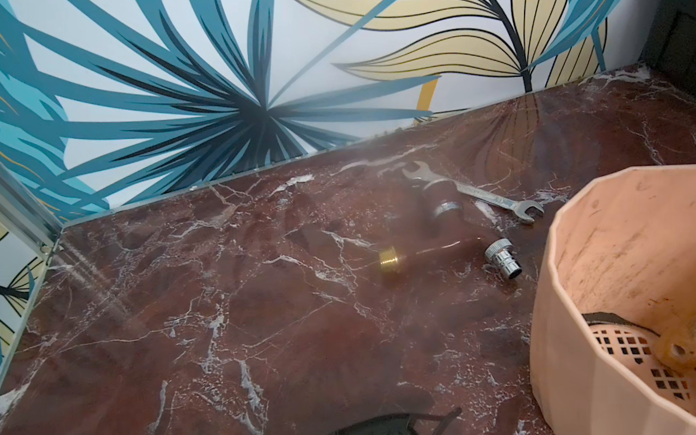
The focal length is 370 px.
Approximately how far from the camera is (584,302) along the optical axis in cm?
25.3

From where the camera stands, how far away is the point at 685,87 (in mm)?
429

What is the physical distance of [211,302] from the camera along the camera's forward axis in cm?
34.0

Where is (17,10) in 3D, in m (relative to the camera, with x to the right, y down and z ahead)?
(-0.299, -0.173, 0.362)

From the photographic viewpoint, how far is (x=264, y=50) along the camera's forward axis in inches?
16.66

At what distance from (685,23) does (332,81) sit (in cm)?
39.8

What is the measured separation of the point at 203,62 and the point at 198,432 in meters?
0.344

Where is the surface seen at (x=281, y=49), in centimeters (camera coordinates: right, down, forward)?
(-7.2, -17.0, 42.7)

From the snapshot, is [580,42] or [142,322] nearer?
[142,322]

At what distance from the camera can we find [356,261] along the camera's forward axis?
344 mm

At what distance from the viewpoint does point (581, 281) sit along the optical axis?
0.240 metres

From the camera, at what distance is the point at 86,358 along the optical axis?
321mm

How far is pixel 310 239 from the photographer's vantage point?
373 millimetres

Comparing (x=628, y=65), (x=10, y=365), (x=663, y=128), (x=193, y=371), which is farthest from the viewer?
(x=628, y=65)

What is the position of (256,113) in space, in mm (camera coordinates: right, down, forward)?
(-110, -115, 462)

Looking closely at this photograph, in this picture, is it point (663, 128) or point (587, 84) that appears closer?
point (663, 128)

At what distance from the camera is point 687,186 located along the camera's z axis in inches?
7.44

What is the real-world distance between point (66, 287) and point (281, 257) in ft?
0.761

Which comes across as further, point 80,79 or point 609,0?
point 609,0

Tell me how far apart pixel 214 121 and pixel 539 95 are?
16.05 inches

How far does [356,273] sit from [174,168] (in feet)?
0.957

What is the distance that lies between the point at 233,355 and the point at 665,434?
0.907 ft

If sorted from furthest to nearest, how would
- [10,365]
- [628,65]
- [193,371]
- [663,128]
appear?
[628,65] → [663,128] → [10,365] → [193,371]
